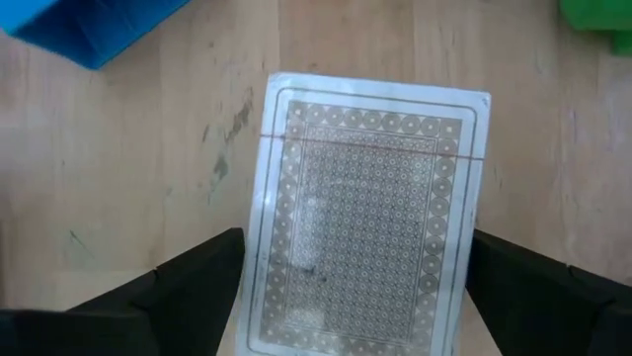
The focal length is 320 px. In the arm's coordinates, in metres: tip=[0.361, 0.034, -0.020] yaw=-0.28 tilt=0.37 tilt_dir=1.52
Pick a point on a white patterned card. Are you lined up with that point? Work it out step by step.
White patterned card: at (367, 214)
Where the gripper would land: (348, 237)
Gap right in the picture ≈ 0.005 m
Gap up in the picture ≈ 0.010 m
Picture right, in the arm's axes = (cos(yaw), sin(yaw)) = (cos(-0.28), sin(-0.28)) = (0.961, -0.276)
Picture up, in the arm's axes = (-sin(yaw), cos(yaw)) = (0.276, 0.961)
Move = gap right * picture right + gap up * picture up = 0.005 * (0.961, -0.276) + 0.010 * (0.276, 0.961) = (0.008, 0.008) m
Goal = tip + move = (0.361, 0.034) + (0.008, 0.008) = (0.369, 0.042) m
Length of the move = sqrt(0.008^2 + 0.008^2) = 0.011 m
Lined up (within 0.02 m)? 0.011 < 0.02, so yes
